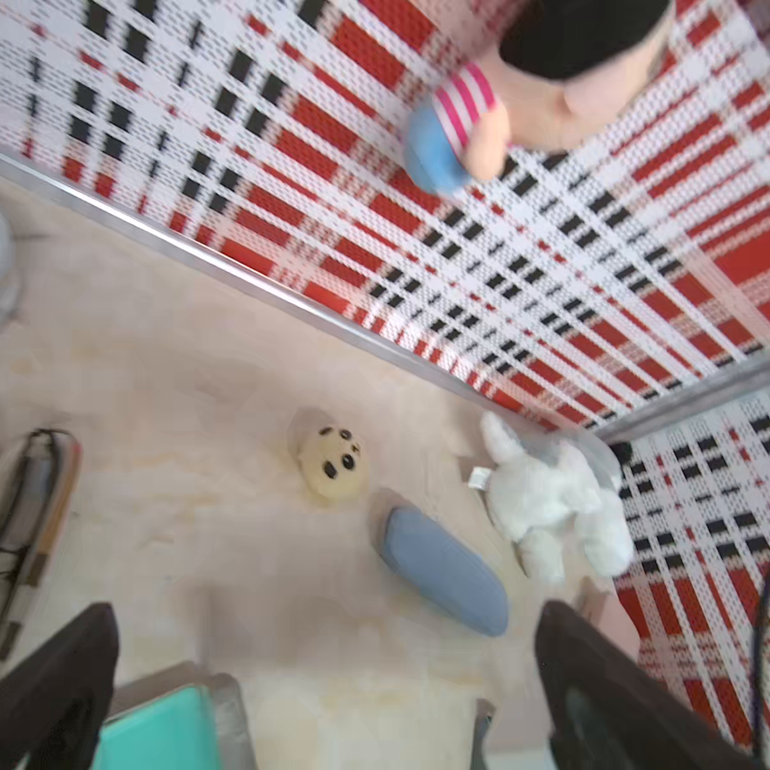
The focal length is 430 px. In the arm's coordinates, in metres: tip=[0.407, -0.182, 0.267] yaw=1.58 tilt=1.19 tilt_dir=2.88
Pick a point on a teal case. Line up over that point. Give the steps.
Teal case: pixel (168, 726)
Going straight down, the gripper lands at: (95, 689)
Gap right in the image ≈ 0.041 m
Gap up in the image ≈ -0.017 m
Image right, in the arm's axes = (cos(yaw), sin(yaw)) = (cos(1.58), sin(1.58)) = (-0.009, 1.000)
Image up, in the arm's axes = (-sin(yaw), cos(yaw)) = (-1.000, -0.009)
Move = gap right × image right + gap up × image up = 0.041 × (-0.009, 1.000) + (-0.017) × (-1.000, -0.009) = (0.017, 0.041) m
Goal = tip + move = (0.407, -0.182) + (0.017, 0.041) = (0.424, -0.141) m
Length of the move = √(0.017² + 0.041²) = 0.044 m
Lined up before the move (within 0.02 m)? 0.044 ≥ 0.02, so no
